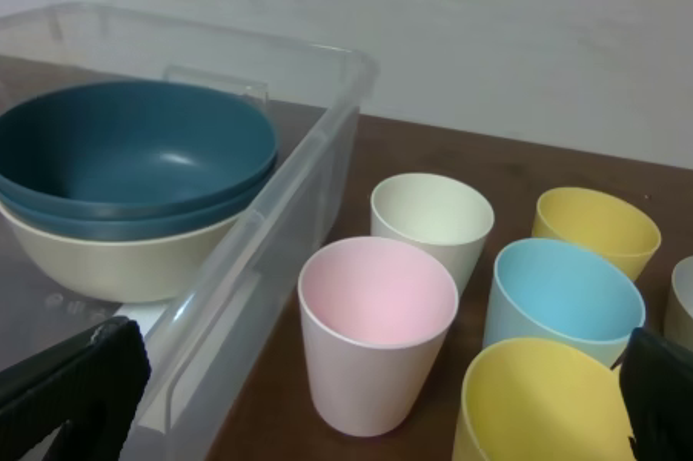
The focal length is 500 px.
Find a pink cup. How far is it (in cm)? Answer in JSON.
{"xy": [378, 300], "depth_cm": 28.4}
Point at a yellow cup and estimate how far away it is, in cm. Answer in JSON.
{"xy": [584, 217], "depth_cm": 35.2}
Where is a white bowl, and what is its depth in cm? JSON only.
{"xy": [140, 269], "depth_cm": 27.7}
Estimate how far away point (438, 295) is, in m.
0.256
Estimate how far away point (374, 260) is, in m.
0.275
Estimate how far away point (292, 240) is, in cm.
30.2
